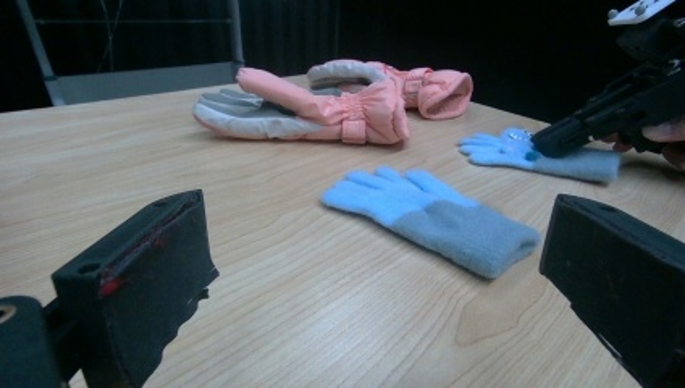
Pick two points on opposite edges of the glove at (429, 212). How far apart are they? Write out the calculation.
True size ≈ 13.1 cm
Edges: (346, 174), (525, 256)
Apparent size = √((525 - 346)² + (256 - 174)²) = 197 px
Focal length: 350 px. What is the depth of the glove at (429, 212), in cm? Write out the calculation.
Distance = focal length · true size / apparent size = 350 · 13.1 / 197 = 23.3 cm
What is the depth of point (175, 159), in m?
0.30
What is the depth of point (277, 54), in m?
1.35
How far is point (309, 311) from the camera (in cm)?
16.6
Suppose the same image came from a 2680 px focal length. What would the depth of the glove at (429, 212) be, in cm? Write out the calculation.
Distance = focal length · true size / apparent size = 2680 · 13.1 / 197 = 178.2 cm
